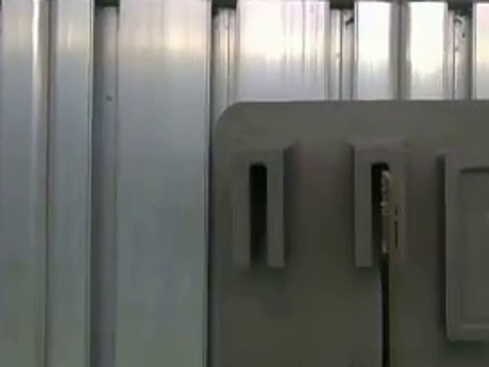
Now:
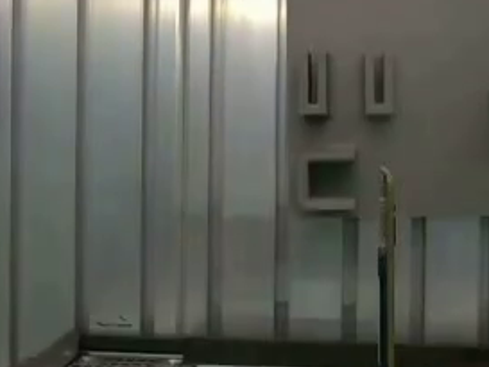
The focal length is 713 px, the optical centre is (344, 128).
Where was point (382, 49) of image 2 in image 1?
out of view
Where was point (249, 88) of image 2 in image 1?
out of view
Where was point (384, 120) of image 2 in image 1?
out of view
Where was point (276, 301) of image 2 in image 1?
out of view
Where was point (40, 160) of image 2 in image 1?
out of view
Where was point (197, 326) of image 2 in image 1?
out of view
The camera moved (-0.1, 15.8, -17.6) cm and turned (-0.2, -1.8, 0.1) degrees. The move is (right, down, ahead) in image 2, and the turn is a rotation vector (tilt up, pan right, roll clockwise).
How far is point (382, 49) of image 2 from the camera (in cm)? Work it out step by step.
In image 1: out of view, so can't triangulate
Depth: about 40.7 cm
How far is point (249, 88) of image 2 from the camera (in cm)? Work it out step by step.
In image 1: out of view, so can't triangulate
Depth: about 41.7 cm
